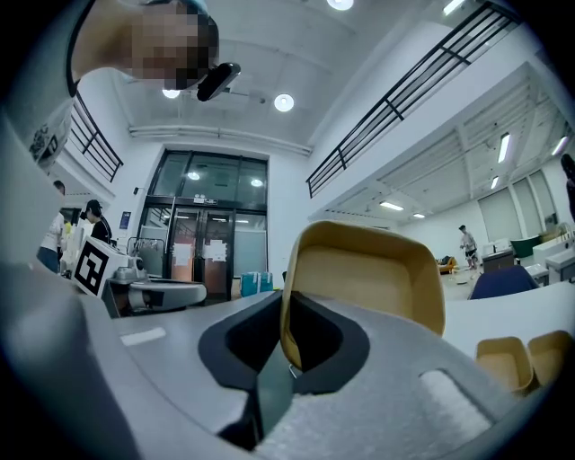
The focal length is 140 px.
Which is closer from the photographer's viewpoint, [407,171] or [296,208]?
[407,171]

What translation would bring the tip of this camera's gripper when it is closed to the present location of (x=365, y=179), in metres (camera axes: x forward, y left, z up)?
(1.987, -1.352, 0.864)

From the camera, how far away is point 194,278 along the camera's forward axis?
9.113 ft

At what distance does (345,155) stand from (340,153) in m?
0.182

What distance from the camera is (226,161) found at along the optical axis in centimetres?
386.0

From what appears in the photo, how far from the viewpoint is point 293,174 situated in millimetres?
4117

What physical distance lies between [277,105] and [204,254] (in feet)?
13.735

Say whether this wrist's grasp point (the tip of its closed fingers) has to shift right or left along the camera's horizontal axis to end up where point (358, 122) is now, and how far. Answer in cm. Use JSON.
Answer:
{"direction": "right", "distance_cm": 145.8}

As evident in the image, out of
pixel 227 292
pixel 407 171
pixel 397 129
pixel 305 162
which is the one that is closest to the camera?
pixel 397 129

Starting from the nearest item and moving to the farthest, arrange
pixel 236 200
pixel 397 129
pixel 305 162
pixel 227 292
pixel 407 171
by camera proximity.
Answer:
pixel 397 129 → pixel 407 171 → pixel 227 292 → pixel 236 200 → pixel 305 162

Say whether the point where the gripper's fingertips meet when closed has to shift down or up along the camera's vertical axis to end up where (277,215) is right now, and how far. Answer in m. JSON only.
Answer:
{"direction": "up", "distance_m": 0.347}

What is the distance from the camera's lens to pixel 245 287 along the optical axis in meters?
2.044

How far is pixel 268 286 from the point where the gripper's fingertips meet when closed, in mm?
2265

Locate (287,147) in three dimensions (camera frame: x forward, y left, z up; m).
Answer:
(4.000, 0.003, 2.509)

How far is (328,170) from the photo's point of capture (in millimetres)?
3276

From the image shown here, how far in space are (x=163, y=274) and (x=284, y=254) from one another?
297.3cm

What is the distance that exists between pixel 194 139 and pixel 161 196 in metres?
1.966

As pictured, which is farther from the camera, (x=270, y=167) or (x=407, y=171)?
(x=270, y=167)

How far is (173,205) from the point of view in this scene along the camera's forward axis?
2922 mm

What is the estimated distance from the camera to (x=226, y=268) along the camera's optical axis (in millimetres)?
3107

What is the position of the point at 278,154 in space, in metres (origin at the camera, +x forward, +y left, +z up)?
(4.153, 0.268, 2.368)

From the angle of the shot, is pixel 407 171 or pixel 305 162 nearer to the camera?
pixel 407 171

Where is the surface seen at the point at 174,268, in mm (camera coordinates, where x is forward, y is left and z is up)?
(2655, 2704, -1011)

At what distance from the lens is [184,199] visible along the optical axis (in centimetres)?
305.0

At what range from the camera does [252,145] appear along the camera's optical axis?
3907 mm

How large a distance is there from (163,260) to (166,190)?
1.925 metres

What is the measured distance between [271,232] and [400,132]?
3216 mm
